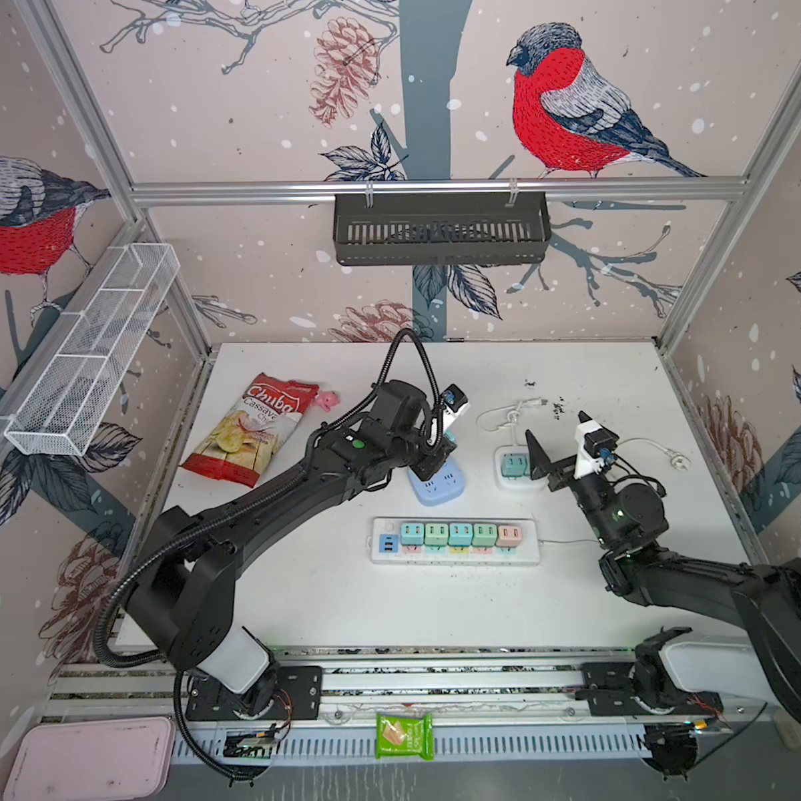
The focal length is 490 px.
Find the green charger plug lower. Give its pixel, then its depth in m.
(485, 535), 0.839 m
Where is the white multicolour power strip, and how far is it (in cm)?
(446, 542), 85.6 cm
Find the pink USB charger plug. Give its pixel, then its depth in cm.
(508, 537), 83.6 cm
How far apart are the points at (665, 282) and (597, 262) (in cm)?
17.7
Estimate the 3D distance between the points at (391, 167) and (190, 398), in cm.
72.5
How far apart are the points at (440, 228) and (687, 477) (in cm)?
72.8
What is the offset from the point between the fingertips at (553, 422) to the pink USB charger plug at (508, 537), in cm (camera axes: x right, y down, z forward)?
-6.9, 19.9, 2.6
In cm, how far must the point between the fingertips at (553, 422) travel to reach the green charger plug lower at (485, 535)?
22.7
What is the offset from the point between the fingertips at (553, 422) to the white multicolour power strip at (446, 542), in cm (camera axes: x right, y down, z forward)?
-17.4, 21.4, 4.6
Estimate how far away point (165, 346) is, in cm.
112.7
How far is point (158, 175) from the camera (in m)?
0.932
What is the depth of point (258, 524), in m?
0.482
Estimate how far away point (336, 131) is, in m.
0.891
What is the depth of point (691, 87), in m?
0.832
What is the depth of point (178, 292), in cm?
112.3
